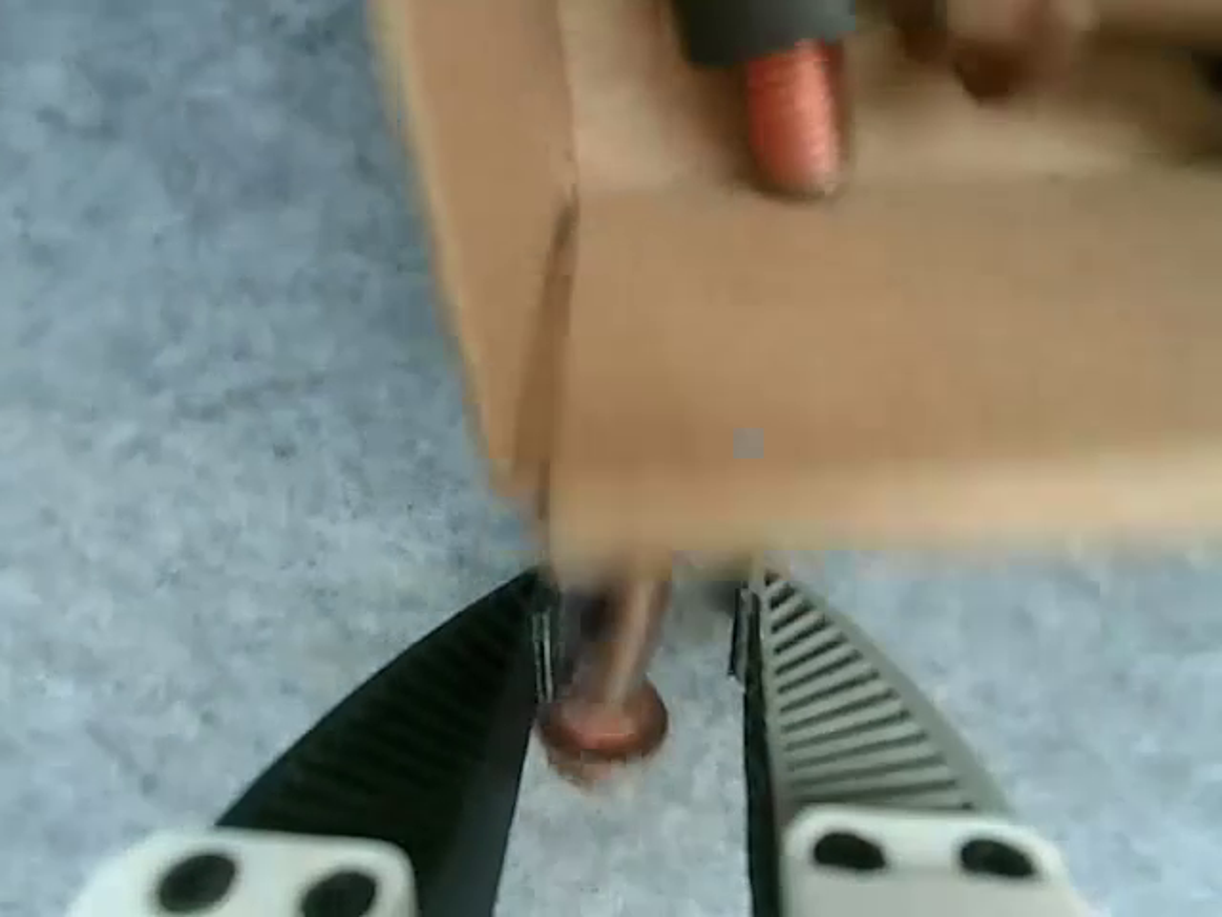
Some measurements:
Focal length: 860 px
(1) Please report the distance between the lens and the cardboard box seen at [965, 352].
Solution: about 6.3 centimetres
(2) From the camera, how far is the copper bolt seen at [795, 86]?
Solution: about 8.1 centimetres
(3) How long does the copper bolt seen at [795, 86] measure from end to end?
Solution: about 1.4 centimetres
